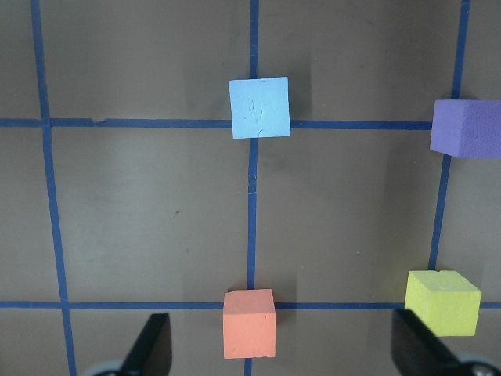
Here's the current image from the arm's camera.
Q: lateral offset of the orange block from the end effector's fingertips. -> Left by 1.6 centimeters.
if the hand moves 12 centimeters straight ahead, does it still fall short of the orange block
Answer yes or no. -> Yes.
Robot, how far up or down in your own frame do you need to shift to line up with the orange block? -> Down by 13.0 centimeters.
